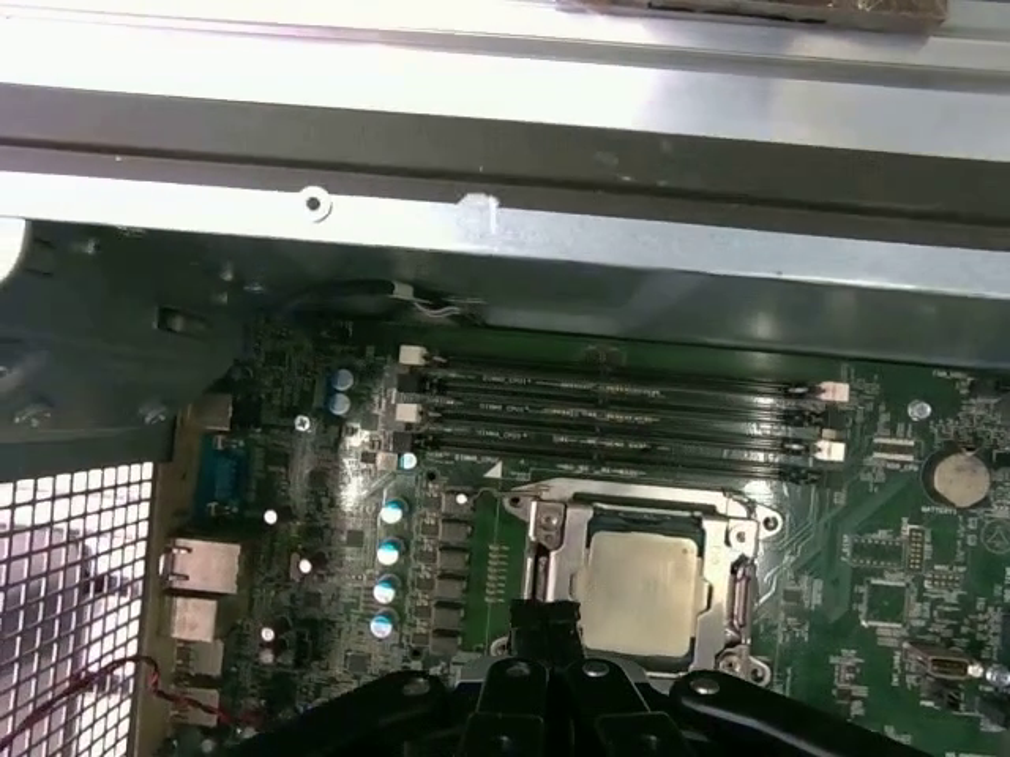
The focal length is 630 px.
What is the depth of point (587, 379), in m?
0.232
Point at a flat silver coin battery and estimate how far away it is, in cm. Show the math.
Pixel: (947, 478)
Edges: (947, 505), (966, 449)
Apparent size = sqrt((966 - 947)^2 + (505 - 449)^2) = 59 px
Physical size: about 2.2 cm
Depth = focal length * physical size / apparent size = 630 * 2.2 / 59 = 23.5 cm
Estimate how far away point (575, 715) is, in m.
0.104
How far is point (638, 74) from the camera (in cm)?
26.3
